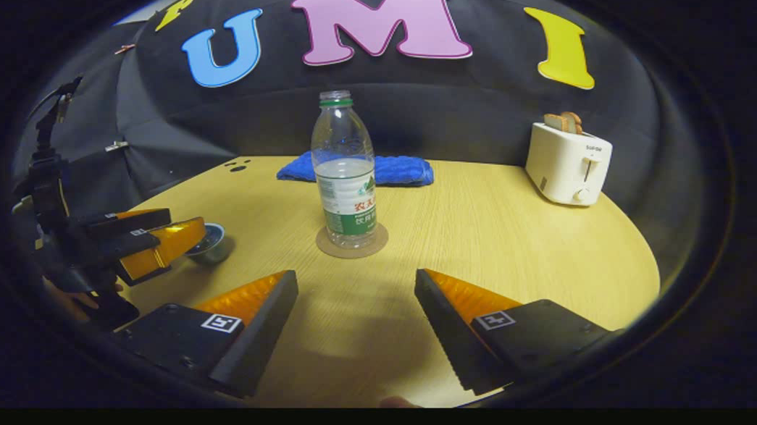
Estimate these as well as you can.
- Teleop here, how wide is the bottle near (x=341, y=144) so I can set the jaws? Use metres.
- approximately 0.061 m
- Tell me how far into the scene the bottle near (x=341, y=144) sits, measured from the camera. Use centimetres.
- approximately 20.0 cm
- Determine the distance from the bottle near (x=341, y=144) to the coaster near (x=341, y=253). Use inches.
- approximately 5.7 in
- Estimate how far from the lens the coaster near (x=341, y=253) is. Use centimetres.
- approximately 26.1 cm
